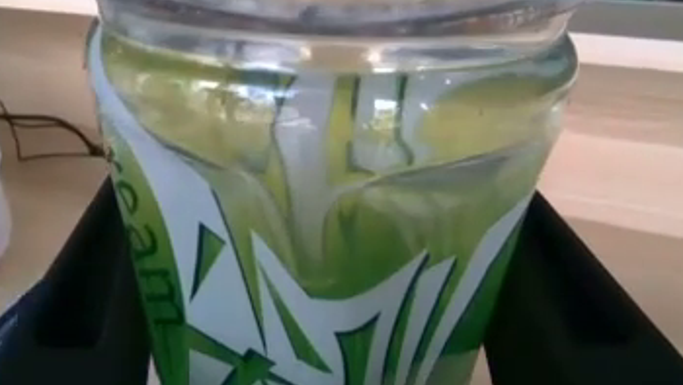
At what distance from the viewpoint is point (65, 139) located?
2.086 ft

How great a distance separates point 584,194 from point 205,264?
1.660 ft

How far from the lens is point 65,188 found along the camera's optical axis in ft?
1.816

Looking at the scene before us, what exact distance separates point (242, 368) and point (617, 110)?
0.475m

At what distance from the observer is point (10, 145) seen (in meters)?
0.621

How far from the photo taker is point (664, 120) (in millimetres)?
495

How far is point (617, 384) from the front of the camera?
7.9cm

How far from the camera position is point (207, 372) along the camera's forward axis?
8.8cm

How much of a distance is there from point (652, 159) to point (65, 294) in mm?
508

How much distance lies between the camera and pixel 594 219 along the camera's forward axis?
54.6 centimetres

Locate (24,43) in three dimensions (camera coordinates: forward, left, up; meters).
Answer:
(0.650, 0.344, 0.161)

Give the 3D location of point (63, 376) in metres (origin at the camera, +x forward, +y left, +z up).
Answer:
(0.071, 0.032, -0.021)

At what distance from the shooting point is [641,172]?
51.8 centimetres

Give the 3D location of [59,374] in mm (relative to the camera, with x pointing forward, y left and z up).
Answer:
(71, 33, -21)

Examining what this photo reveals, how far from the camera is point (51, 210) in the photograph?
0.518m
